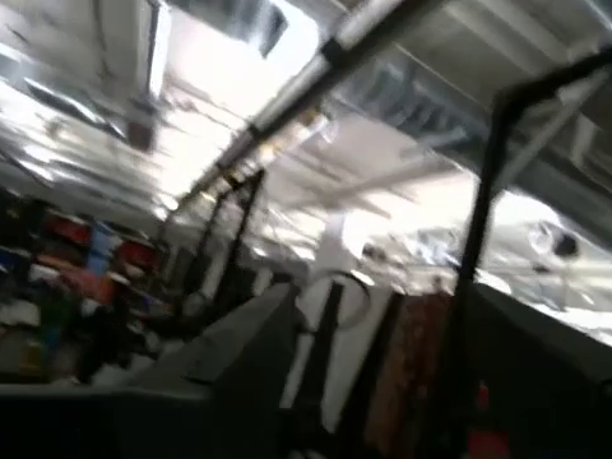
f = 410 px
Input: What is the Euclidean distance between pixel (255, 45) and pixel (423, 347) (cm)?
Output: My estimate is 231 centimeters.
Input: What distance is pixel (166, 437) from the camera at (cm)?
Output: Roughly 5 centimeters.
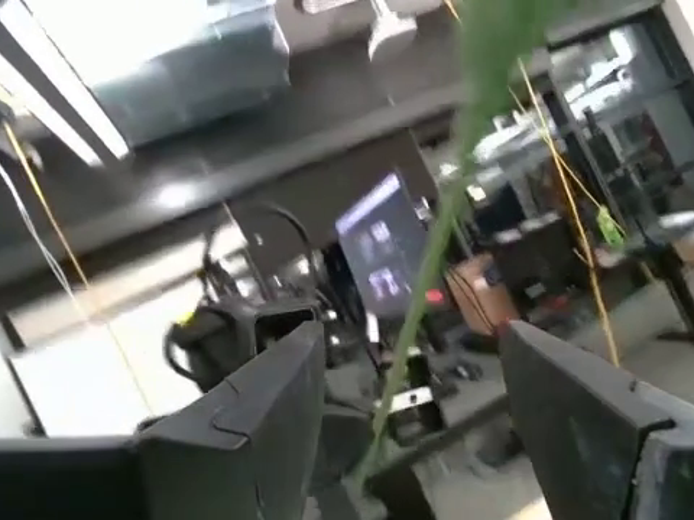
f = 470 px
Input: What is the Euclidean distance between pixel (327, 113) and pixel (503, 436) (cm)?
Output: My estimate is 273 centimeters.
Input: What distance is pixel (193, 98) from the camera at (cm)?
Output: Roughly 324 centimeters.
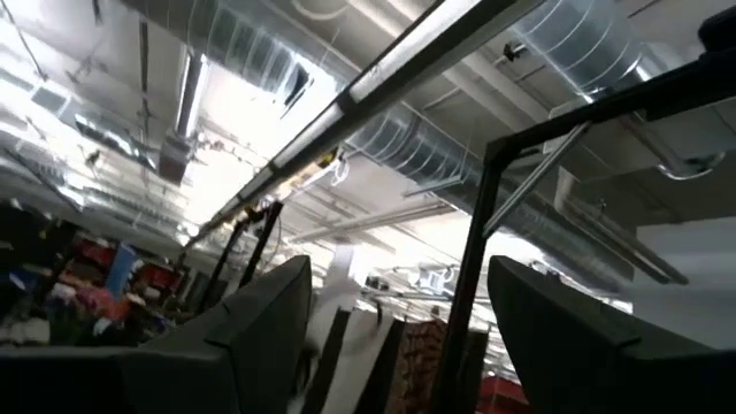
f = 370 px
Input: What is the Euclidean distance between pixel (365, 32) and pixel (326, 250) (cm)?
Output: My estimate is 397 centimeters.
Input: What distance is pixel (628, 189) from the camera at (cm)?
Output: Roughly 311 centimeters.
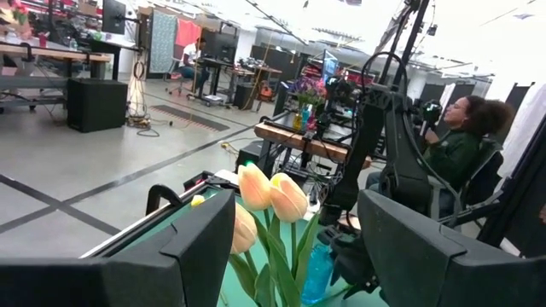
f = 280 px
Input: What is the Euclidean distance between pixel (523, 110) and pixel (273, 65) (cm)?
Output: My estimate is 400 centimeters.
Input: What distance is pixel (26, 58) from the camera at (cm)?
Output: Roughly 261 centimeters.
